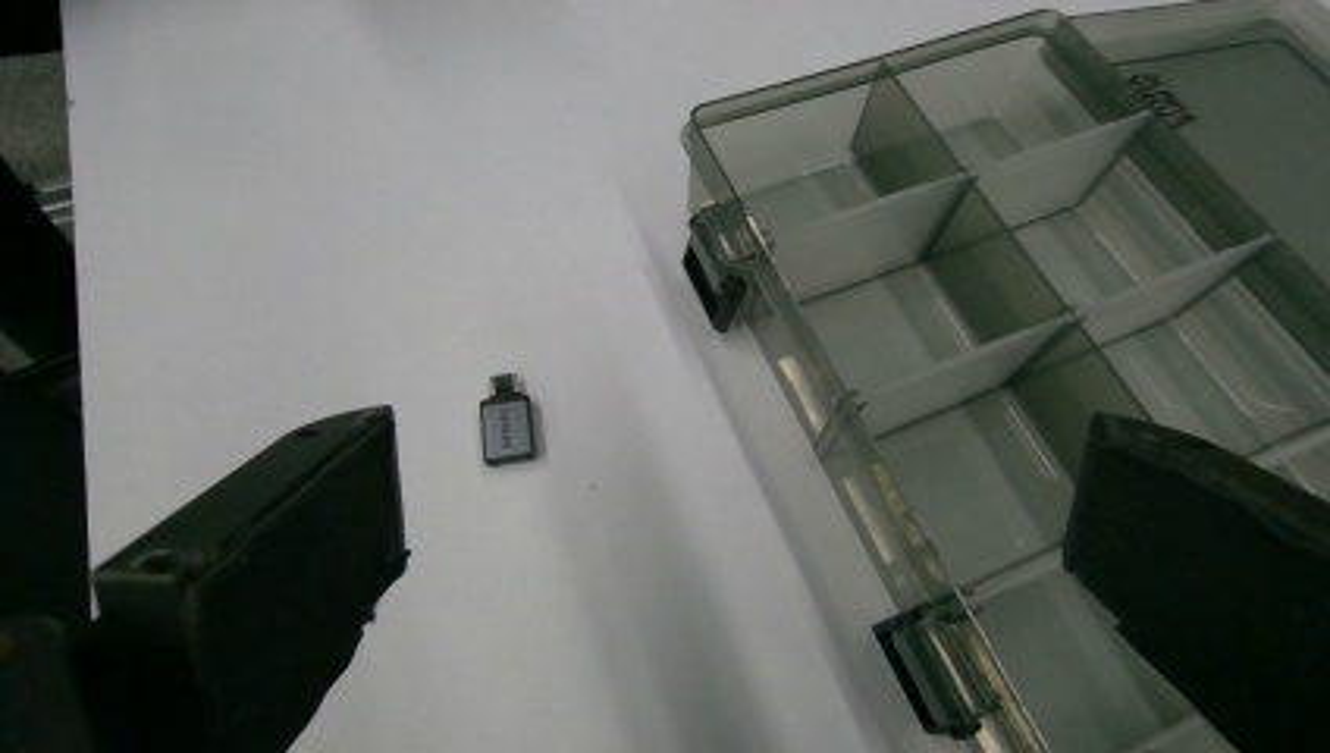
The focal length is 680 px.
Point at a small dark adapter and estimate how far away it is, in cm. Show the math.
Pixel: (506, 409)
Edges: (502, 374), (511, 462)
Size in pixels = √((511 − 502)² + (462 − 374)²) = 88 px
Physical size ≈ 2.7 cm
Distance from the camera = focal length × physical size / size in pixels = 680 × 2.7 / 88 = 20.9 cm
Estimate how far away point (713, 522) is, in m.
0.187
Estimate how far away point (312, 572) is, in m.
0.069
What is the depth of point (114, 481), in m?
0.192
